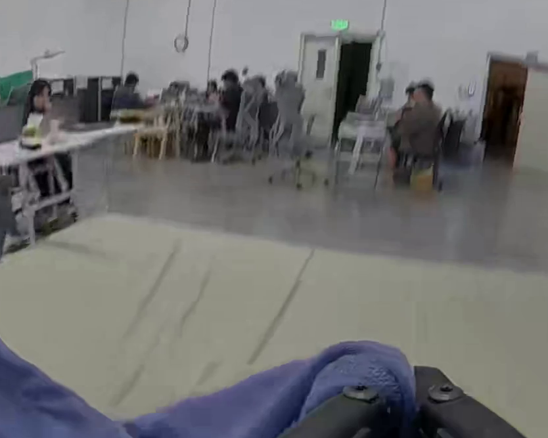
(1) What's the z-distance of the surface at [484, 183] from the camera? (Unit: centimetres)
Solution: ~456.0 centimetres
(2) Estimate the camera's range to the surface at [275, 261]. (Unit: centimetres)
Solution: ~121.4 centimetres
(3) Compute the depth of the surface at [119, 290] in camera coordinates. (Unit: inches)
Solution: ~40.6 inches
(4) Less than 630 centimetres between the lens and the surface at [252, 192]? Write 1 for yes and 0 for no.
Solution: 1
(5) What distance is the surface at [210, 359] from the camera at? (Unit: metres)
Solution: ~0.771 metres
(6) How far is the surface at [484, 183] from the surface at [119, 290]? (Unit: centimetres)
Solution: ~490.1 centimetres
